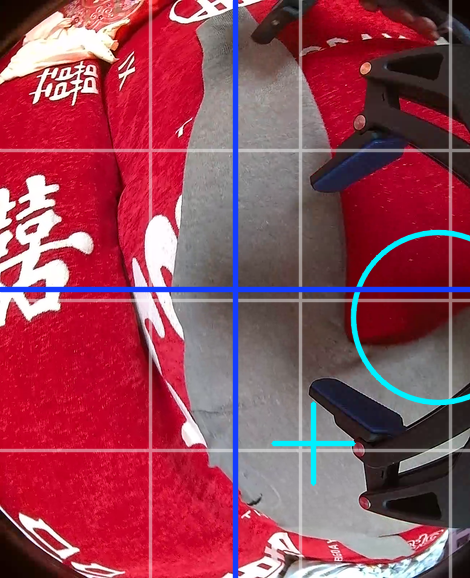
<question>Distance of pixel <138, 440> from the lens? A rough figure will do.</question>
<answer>roughly 19 cm</answer>
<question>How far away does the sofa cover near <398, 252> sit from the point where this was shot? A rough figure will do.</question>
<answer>roughly 12 cm</answer>
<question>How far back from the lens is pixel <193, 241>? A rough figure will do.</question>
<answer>roughly 19 cm</answer>
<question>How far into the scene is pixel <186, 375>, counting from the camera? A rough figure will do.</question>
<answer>roughly 23 cm</answer>
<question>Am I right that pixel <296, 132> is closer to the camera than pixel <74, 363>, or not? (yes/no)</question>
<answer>yes</answer>
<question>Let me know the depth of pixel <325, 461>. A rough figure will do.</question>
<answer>roughly 18 cm</answer>
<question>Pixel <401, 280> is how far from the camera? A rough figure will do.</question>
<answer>roughly 12 cm</answer>
